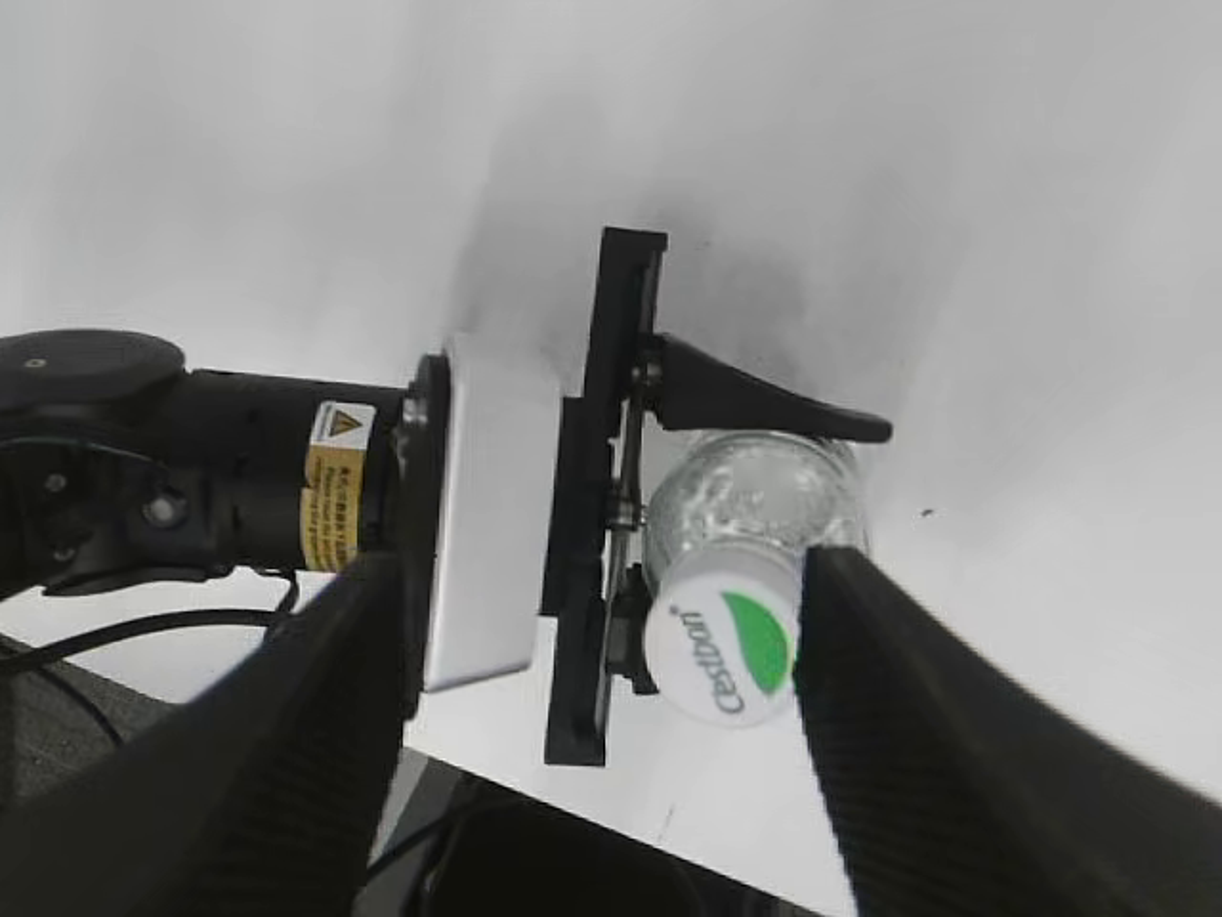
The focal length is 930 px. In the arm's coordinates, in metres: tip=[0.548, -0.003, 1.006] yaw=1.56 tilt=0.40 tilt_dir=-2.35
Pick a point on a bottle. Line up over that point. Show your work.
Bottle: at (753, 503)
Spot straight below the gripper: (741, 445)
Offset right in the image: about 0.005 m
Offset up in the image: about -0.012 m
Image right, in the arm's axes = (cos(yaw), sin(yaw)) = (cos(1.56), sin(1.56)) = (0.011, 1.000)
Image up, in the arm's axes = (-sin(yaw), cos(yaw)) = (-1.000, 0.011)
Move = offset right * image right + offset up * image up = 0.005 * (0.011, 1.000) + (-0.012) * (-1.000, 0.011) = (0.012, 0.005) m
Goal = tip + move = (0.548, -0.003) + (0.012, 0.005) = (0.560, 0.002) m
Distance to move = sqrt(0.012^2 + 0.005^2) = 0.013 m
Lined up already (within 0.02 m)? 0.013 < 0.02, so yes
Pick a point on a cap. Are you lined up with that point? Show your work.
Cap: at (726, 656)
Spot straight below the gripper: (741, 445)
Offset right in the image: about 0.008 m
Offset up in the image: about -0.026 m
Image right, in the arm's axes = (cos(yaw), sin(yaw)) = (cos(1.56), sin(1.56)) = (0.011, 1.000)
Image up, in the arm's axes = (-sin(yaw), cos(yaw)) = (-1.000, 0.011)
Move = offset right * image right + offset up * image up = 0.008 * (0.011, 1.000) + (-0.026) * (-1.000, 0.011) = (0.026, 0.008) m
Goal = tip + move = (0.548, -0.003) + (0.026, 0.008) = (0.574, 0.005) m
Distance to move = sqrt(0.026^2 + 0.008^2) = 0.027 m
Lined up (within 0.02 m)? 0.027 >= 0.02, so no
